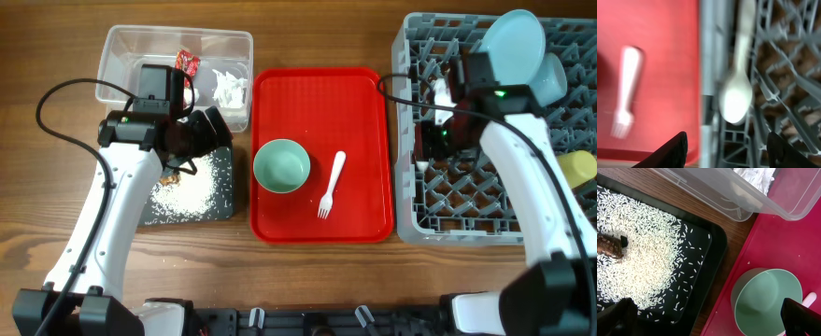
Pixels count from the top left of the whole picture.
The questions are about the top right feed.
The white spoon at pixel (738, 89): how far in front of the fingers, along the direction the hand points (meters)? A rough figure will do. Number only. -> 0.08
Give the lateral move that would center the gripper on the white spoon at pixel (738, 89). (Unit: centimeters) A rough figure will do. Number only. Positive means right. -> +1
